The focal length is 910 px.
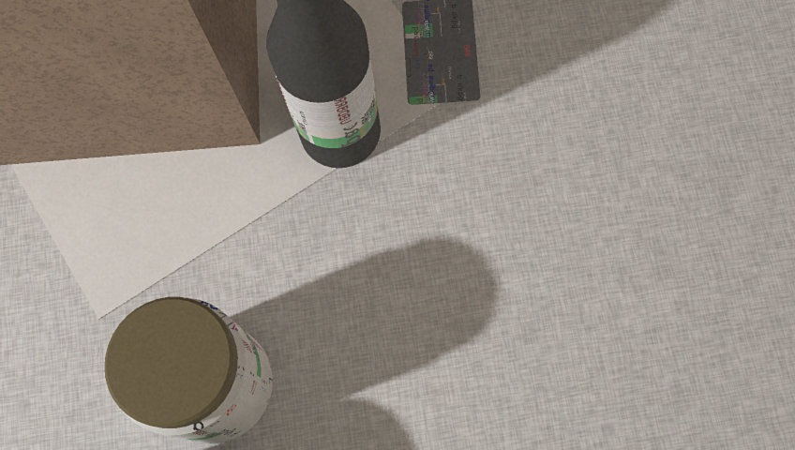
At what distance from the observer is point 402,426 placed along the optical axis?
1.997 ft

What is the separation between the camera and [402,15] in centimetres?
69.4

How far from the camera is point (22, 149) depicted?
25.51 inches

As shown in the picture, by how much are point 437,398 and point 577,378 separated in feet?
0.31

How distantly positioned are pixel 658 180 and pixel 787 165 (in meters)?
0.09

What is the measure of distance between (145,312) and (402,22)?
1.006 feet

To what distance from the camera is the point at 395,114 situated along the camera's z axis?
0.67 metres

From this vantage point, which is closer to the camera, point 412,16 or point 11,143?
point 11,143

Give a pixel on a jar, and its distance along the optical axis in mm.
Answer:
(187, 371), 508 mm

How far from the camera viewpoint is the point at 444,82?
2.221 ft

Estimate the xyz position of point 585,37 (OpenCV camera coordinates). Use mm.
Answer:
(142, -142, 685)

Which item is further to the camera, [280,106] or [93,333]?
[280,106]

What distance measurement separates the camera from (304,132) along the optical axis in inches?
24.14

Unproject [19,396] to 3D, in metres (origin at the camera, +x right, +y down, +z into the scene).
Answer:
(-0.261, 0.118, 0.625)

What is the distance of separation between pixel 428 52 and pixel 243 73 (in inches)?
5.75

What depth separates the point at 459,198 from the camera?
65.3 cm

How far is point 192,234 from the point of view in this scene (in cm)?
65.2

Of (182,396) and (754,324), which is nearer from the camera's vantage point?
(182,396)
